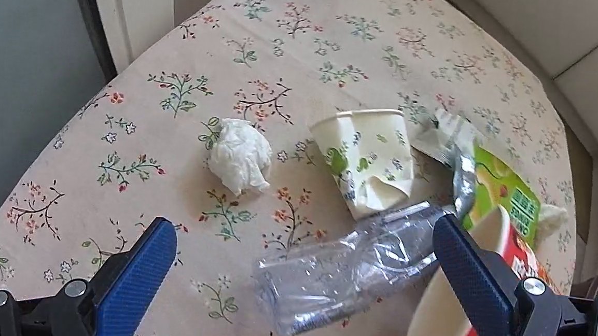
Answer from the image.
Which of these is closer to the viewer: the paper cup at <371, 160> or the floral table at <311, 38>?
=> paper cup
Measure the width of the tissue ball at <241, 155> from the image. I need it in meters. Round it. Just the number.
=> 0.05
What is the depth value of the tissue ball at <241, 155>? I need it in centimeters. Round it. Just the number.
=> 22
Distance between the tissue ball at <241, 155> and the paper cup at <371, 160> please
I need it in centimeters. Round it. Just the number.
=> 10
